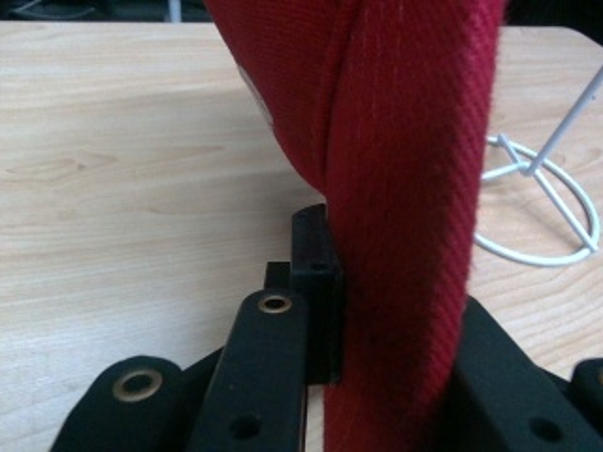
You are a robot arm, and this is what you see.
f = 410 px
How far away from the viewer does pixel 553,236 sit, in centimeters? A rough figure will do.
About 29 cm from the camera.

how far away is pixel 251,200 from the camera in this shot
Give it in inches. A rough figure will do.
It's roughly 10 in from the lens.

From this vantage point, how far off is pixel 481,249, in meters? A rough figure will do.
0.27 m from the camera.

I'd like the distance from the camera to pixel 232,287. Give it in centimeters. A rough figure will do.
It's roughly 22 cm from the lens.

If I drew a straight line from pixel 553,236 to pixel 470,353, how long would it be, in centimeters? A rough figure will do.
Just about 27 cm.

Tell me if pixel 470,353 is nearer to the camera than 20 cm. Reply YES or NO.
YES

